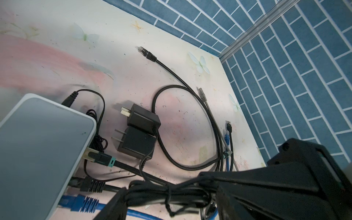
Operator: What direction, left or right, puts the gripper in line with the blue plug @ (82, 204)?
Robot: left
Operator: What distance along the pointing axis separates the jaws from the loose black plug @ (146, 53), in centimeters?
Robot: Around 27.2cm forward.
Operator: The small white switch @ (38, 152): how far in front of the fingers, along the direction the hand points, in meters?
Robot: 0.033m.
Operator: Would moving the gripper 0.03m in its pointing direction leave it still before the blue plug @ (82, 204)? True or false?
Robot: false
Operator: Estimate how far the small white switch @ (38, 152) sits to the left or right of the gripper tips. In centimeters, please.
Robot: Roughly 12.6cm to the left.
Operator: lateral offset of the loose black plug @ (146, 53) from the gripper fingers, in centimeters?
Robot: Best guess: 5.5cm to the left.
